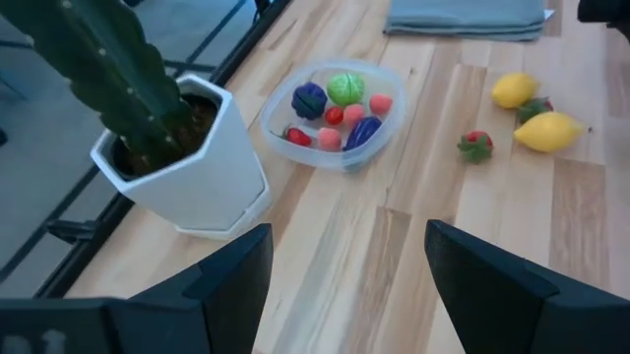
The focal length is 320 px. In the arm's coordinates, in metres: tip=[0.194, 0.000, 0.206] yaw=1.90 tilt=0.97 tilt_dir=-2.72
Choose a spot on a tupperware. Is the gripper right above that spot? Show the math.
Tupperware: pixel (339, 112)
Going straight down, the gripper lands at: (363, 341)
Gap right in the picture ≈ -0.010 m
Gap up in the picture ≈ 0.272 m
Picture right, in the arm's axes = (cos(yaw), sin(yaw)) = (cos(1.90), sin(1.90)) = (-0.323, 0.946)
Picture up, in the arm's axes = (-sin(yaw), cos(yaw)) = (-0.946, -0.323)
Move = gap right × picture right + gap up × picture up = -0.010 × (-0.323, 0.946) + 0.272 × (-0.946, -0.323) = (-0.254, -0.097) m
Target = tip + move = (0.194, 0.000) + (-0.254, -0.097) = (-0.060, -0.097) m
Length of the move = √((-0.254)² + (-0.097)²) = 0.272 m
Lined up (within 0.02 m)? 0.272 ≥ 0.02, so no
